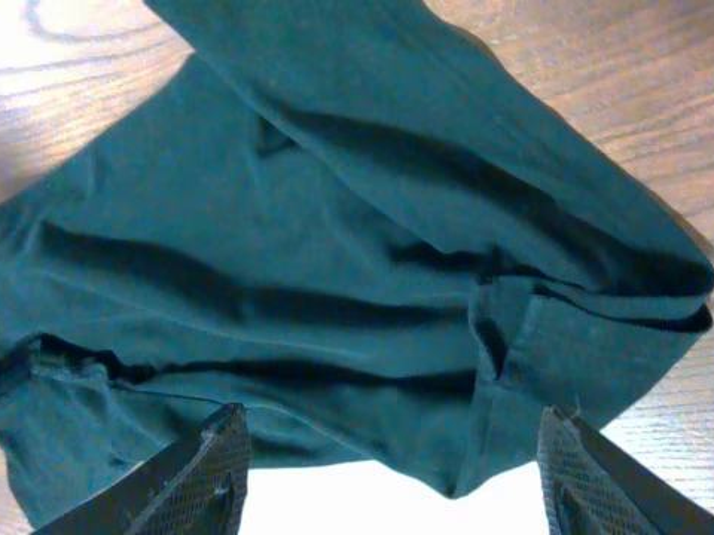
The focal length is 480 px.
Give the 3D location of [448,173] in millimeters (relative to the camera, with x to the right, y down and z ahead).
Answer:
(45, -46, 231)

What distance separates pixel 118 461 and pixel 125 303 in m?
0.137

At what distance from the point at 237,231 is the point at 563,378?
20.3 cm

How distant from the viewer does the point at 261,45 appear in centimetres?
26.6

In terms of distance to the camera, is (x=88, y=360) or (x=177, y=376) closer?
(x=177, y=376)

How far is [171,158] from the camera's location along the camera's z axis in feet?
1.034

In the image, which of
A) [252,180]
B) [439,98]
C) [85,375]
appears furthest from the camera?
[85,375]

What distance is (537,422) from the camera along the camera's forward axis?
0.231 meters

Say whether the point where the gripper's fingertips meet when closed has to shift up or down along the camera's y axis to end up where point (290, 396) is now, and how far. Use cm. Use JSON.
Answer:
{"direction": "down", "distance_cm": 4.3}

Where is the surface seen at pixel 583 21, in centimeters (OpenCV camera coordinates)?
(10.1, -11.0, 20.6)

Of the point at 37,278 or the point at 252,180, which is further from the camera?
the point at 37,278

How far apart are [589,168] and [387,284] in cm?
11.4

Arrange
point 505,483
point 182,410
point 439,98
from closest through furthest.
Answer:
point 439,98 < point 505,483 < point 182,410

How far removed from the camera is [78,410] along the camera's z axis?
382mm

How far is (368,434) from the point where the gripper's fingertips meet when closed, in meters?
0.185

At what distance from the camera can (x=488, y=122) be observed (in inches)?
8.86

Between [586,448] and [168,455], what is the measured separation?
6.3cm

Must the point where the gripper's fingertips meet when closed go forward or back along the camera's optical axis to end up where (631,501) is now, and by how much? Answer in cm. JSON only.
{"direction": "back", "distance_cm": 3.7}

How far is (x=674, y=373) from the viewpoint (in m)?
0.214

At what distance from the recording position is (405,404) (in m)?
0.262

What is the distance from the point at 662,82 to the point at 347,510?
0.293 metres

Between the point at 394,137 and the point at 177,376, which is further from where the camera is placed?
the point at 177,376

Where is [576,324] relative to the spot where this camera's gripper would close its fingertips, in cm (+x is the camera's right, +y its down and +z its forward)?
(9.3, -0.8, 11.7)

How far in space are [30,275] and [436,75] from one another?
311 millimetres

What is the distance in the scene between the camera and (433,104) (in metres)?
0.234

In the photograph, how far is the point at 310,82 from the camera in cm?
26.0

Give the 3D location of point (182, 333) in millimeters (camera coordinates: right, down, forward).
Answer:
(-116, 44, 332)
